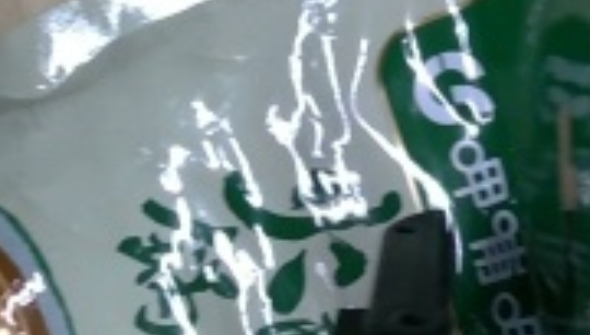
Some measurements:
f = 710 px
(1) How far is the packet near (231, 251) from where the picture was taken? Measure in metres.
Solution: 0.129 m
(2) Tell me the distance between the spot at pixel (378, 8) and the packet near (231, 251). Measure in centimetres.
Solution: 4.9 cm
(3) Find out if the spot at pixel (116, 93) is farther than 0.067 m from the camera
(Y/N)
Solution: Y
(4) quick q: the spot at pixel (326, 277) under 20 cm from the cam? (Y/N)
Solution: Y
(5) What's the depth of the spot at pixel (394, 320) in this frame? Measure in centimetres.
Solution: 7.3 cm
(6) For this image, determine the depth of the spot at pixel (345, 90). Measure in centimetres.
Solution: 12.2 cm
